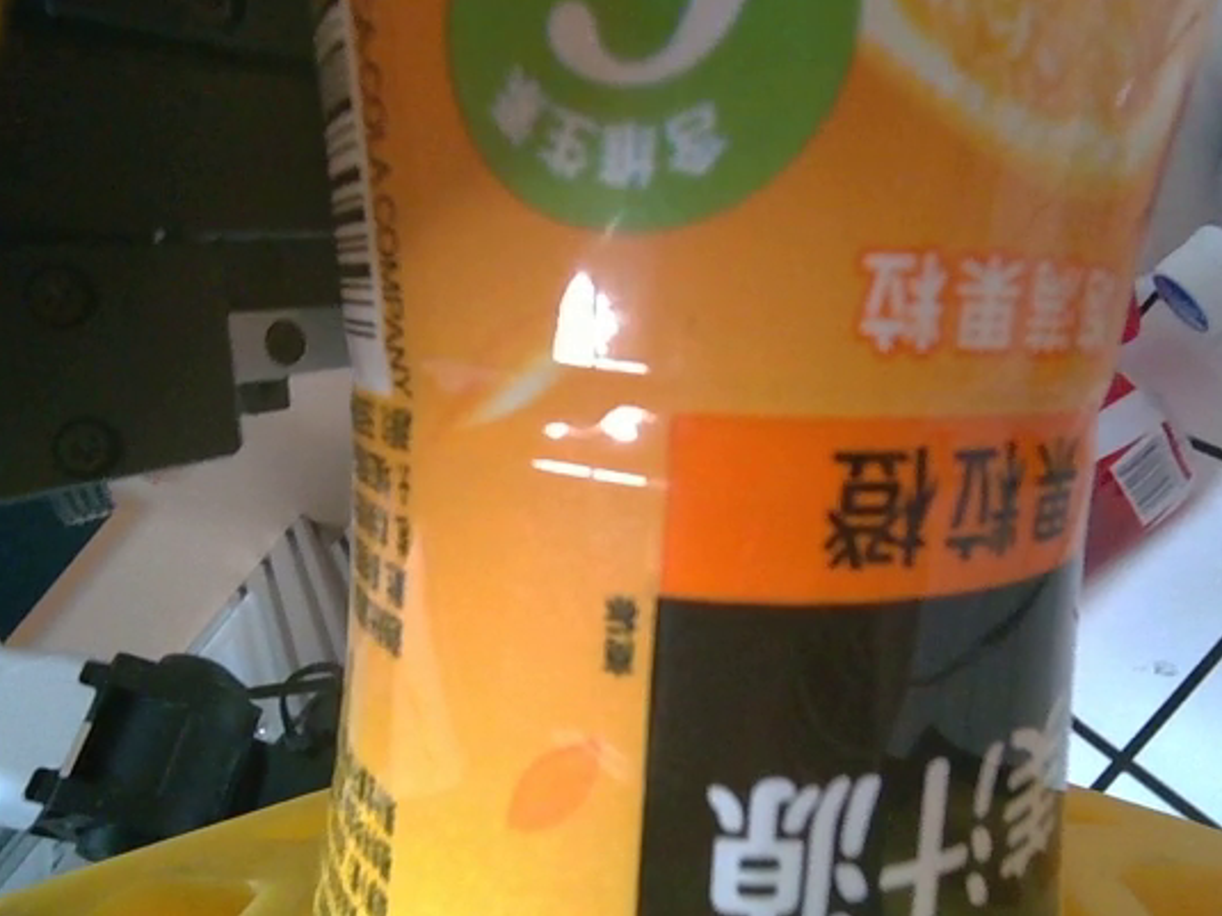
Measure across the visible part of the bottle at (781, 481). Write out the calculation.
True span ≈ 4.6 cm
Opposite edges: (355, 481), (1090, 481)
Apparent span = 1090 - 355 = 735 px
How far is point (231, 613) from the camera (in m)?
0.71
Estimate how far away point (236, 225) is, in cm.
10.2
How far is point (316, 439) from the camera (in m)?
0.70
